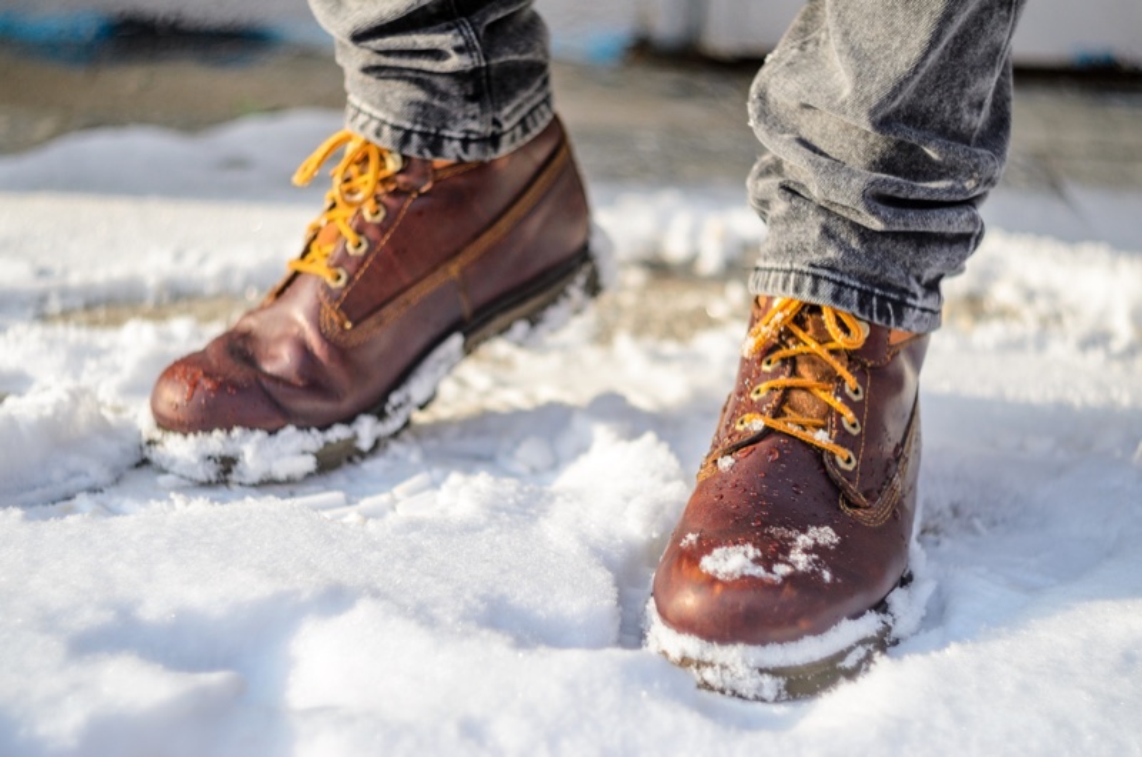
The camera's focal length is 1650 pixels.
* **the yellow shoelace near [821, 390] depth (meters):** 0.789
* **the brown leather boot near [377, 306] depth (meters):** 0.874
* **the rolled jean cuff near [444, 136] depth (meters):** 0.876
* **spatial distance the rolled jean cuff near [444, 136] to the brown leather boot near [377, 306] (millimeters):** 97
